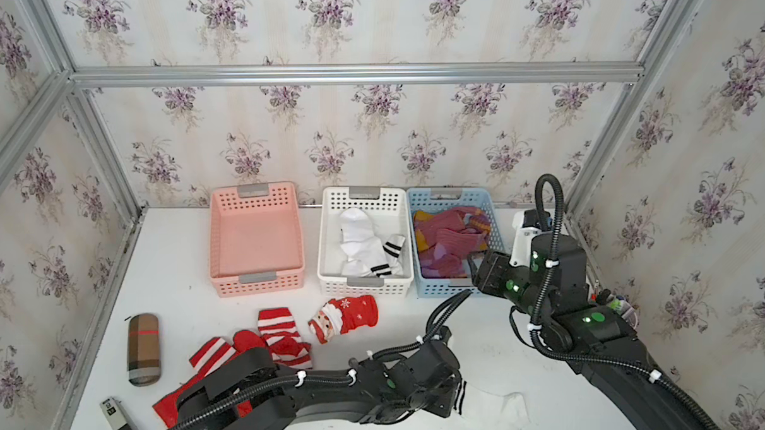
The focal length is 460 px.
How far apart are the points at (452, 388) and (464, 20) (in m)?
0.71
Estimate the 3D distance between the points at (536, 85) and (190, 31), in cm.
73.9
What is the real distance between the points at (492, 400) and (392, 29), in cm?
75.9
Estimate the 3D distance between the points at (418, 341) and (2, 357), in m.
0.70
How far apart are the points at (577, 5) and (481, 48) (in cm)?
18.7
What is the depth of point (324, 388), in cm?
55.3
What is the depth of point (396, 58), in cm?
97.9
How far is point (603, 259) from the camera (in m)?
1.15
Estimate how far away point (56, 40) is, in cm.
87.8
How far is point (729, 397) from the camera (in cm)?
78.5
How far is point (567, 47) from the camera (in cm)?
95.5
